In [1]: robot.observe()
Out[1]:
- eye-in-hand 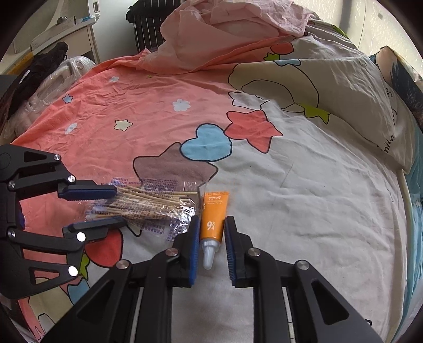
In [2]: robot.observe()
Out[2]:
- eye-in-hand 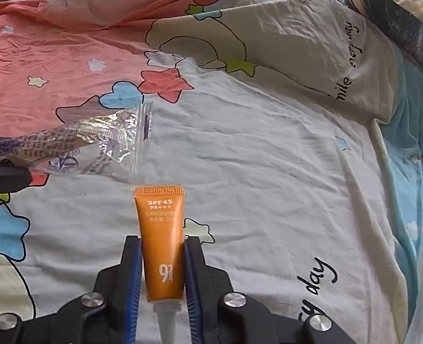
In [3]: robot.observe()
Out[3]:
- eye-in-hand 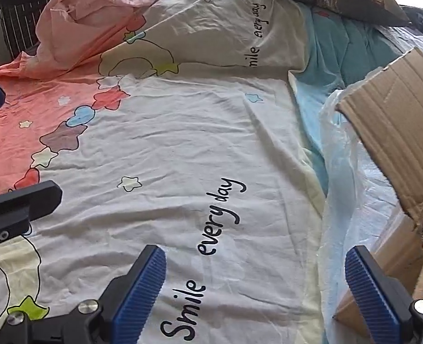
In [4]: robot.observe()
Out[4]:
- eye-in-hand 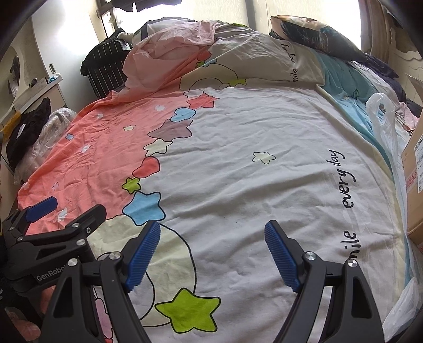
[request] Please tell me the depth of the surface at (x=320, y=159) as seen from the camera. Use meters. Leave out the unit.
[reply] 0.206
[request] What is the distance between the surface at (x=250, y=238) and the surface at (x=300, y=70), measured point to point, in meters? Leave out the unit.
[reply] 0.501
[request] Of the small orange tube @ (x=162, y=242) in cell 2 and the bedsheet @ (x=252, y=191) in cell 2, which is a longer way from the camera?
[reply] bedsheet
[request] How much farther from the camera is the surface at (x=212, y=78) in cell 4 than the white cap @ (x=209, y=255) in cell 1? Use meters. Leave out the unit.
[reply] 0.329
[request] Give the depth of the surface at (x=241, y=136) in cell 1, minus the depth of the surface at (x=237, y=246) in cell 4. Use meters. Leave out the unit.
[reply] 0.037
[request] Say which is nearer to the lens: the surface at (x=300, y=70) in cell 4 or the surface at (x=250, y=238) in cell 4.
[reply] surface at (x=250, y=238) in cell 4
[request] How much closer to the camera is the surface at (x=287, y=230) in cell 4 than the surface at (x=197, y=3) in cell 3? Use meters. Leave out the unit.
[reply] 0.370
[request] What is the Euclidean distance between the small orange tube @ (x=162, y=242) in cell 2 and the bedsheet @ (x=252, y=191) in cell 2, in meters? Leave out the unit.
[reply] 0.193
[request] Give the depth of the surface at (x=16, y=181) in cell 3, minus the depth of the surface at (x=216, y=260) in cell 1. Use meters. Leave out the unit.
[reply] 0.246
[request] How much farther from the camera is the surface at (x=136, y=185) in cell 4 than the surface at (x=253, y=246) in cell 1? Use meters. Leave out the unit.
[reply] 0.103
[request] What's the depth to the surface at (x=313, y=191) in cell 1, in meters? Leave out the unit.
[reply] 0.153
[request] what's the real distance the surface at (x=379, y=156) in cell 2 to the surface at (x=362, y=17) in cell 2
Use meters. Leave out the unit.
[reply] 0.326
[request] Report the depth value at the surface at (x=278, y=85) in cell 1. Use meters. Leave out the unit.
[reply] 0.253
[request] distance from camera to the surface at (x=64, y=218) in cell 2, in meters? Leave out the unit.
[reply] 0.230
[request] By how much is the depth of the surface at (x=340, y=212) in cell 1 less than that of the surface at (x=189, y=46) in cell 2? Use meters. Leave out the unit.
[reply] 0.335
